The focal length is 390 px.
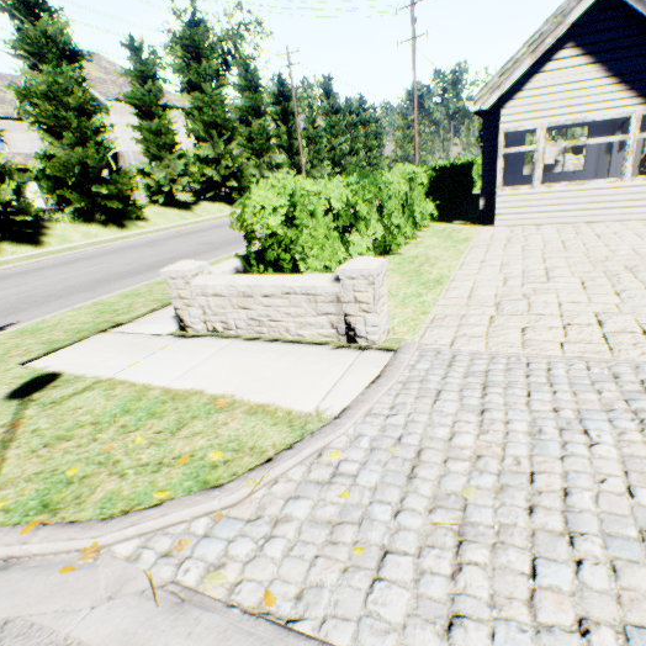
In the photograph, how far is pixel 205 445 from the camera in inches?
119

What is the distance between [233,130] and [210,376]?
3123cm

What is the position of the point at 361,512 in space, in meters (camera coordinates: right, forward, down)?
(0.24, 2.27, 1.13)

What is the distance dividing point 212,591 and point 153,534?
2.04ft

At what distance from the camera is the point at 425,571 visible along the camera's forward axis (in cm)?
186

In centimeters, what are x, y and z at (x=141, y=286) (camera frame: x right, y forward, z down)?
(-386, 885, -75)

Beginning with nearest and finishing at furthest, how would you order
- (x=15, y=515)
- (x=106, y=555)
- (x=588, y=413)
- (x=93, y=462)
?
(x=106, y=555), (x=15, y=515), (x=588, y=413), (x=93, y=462)

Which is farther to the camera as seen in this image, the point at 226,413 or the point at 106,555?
the point at 226,413

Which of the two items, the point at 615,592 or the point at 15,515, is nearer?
the point at 615,592

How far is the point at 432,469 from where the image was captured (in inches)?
98.5

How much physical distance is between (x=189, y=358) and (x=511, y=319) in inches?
156

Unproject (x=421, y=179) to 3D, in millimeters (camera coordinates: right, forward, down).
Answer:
(2925, 11741, -4185)

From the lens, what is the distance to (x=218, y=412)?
3466 millimetres

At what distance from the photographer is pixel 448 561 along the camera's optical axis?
6.20 feet

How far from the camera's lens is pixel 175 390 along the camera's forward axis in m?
3.98

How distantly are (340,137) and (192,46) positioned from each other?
24.1 meters

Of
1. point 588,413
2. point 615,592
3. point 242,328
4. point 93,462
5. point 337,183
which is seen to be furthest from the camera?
point 337,183

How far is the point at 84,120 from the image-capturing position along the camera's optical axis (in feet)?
68.1

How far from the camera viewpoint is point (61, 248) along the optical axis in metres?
18.5

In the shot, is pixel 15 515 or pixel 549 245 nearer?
pixel 15 515

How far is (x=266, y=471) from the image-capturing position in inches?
104

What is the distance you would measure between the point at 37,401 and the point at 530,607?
180 inches

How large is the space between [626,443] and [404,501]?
156 cm
